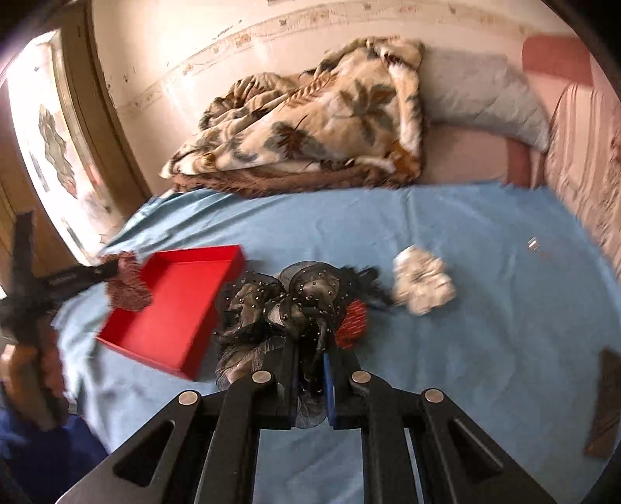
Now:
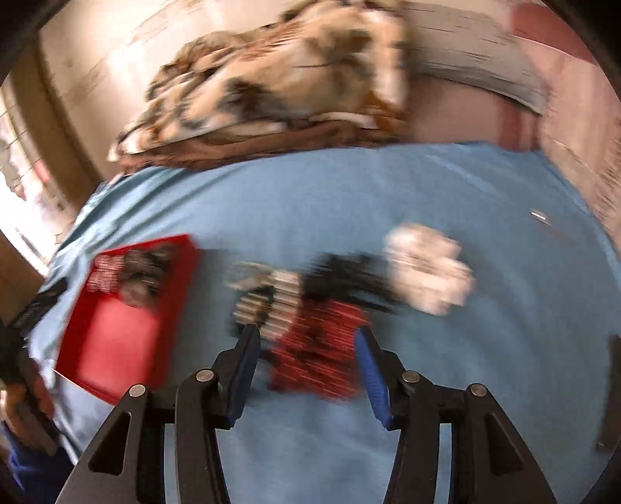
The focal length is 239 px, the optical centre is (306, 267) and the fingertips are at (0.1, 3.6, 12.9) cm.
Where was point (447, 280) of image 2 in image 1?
[436, 290]
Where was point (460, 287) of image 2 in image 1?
[444, 294]
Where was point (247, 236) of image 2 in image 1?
[285, 252]
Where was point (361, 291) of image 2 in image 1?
[368, 296]
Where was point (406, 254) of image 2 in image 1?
[407, 270]
